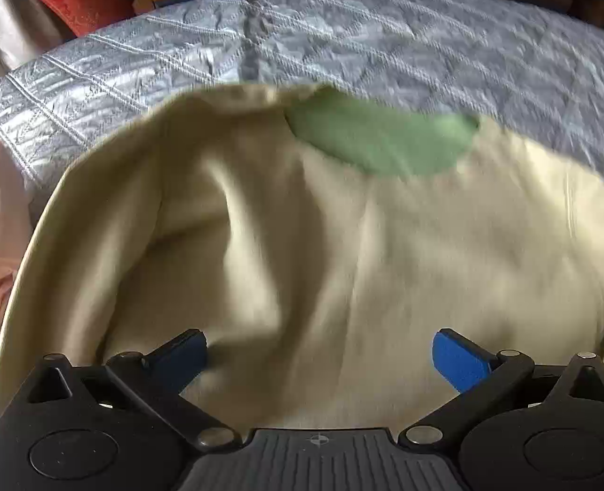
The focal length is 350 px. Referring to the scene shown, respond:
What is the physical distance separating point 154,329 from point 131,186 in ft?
0.25

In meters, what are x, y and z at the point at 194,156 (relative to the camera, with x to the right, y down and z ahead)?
(-0.061, -0.050, 0.188)

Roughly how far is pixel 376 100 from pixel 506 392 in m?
0.20

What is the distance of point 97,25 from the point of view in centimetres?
60.7

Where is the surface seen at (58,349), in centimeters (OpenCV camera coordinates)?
(-11.6, 4.8, 13.2)

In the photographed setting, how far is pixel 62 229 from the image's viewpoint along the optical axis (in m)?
0.14

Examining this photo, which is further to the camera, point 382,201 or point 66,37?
point 66,37

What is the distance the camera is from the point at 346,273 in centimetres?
16.9

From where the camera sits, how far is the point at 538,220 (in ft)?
0.58

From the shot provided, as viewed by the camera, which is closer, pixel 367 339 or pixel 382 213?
pixel 367 339

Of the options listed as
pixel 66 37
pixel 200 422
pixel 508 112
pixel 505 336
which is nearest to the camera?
pixel 200 422

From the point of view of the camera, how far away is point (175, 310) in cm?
16.5

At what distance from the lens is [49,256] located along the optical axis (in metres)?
0.14

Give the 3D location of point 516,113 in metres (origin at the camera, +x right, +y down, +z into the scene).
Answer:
(0.160, -0.101, 0.215)

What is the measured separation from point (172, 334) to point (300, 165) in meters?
0.11

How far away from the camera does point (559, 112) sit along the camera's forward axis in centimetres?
21.6

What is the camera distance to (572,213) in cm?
16.9

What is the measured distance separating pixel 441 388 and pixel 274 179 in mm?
138

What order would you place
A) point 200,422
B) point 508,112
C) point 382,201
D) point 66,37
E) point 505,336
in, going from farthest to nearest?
point 66,37
point 508,112
point 382,201
point 505,336
point 200,422

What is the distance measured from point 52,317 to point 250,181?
0.415 ft

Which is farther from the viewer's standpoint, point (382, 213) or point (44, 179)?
point (44, 179)

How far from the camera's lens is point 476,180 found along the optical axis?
0.620ft

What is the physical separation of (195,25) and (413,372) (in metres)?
0.33
